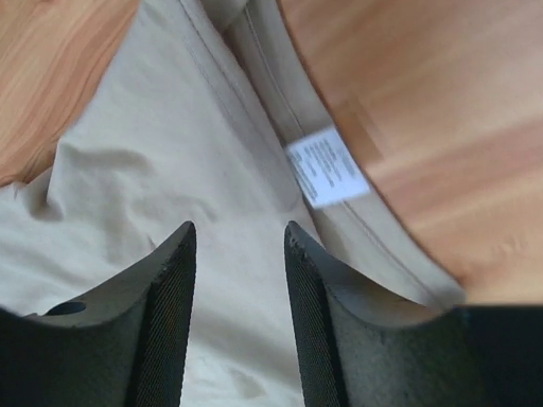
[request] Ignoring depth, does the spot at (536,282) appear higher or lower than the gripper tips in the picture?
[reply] In the picture, the spot at (536,282) appears lower than the gripper tips.
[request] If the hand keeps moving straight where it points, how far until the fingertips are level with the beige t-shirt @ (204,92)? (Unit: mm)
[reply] I'd say 51 mm.
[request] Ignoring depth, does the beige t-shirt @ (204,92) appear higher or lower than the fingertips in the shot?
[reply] The beige t-shirt @ (204,92) is higher in the shot.
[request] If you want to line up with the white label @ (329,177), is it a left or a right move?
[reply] Pretty sure it's right.
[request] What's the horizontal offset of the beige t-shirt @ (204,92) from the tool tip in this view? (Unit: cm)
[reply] Something like 1.5 cm left.
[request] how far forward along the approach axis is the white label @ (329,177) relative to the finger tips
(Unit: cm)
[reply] Roughly 2.7 cm.
